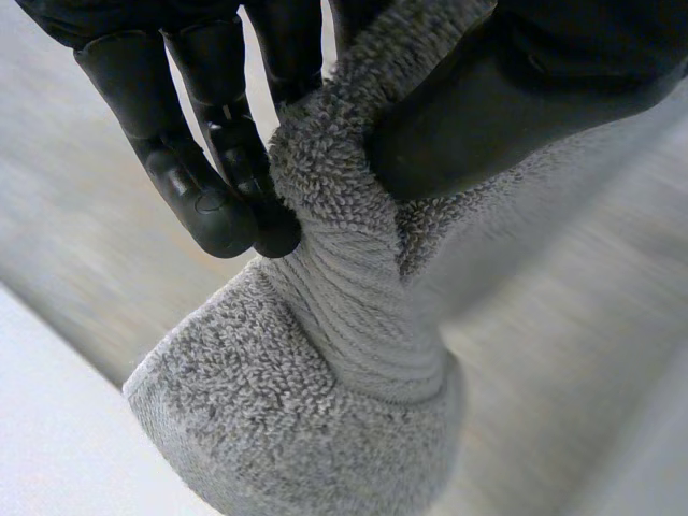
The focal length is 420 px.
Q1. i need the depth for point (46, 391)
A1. Approximately 60.0 cm.

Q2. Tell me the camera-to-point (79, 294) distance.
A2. Approximately 63.3 cm.

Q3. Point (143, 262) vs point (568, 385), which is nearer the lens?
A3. Point (568, 385).

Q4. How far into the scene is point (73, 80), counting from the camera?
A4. Approximately 66.5 cm.

